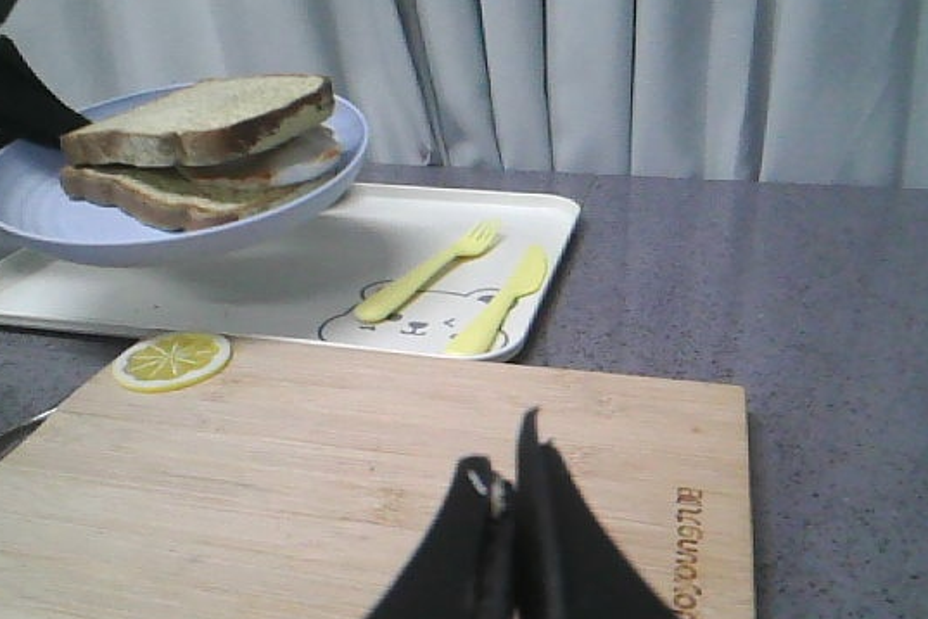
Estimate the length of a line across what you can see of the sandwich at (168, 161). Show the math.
Real span: about 16.4 cm
Edge pixels: (61, 185), (327, 126)
Span in pixels = sqrt((327 - 61)^2 + (185 - 126)^2) = 272 px
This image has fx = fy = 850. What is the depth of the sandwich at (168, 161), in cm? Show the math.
Depth = focal length * real span / span in pixels = 850 * 16.4 / 272 = 51.2 cm
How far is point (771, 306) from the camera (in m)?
0.531
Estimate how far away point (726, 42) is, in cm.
70.3
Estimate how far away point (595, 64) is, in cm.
72.8
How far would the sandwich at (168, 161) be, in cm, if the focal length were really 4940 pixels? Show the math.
Depth = focal length * real span / span in pixels = 4940 * 16.4 / 272 = 297.9 cm
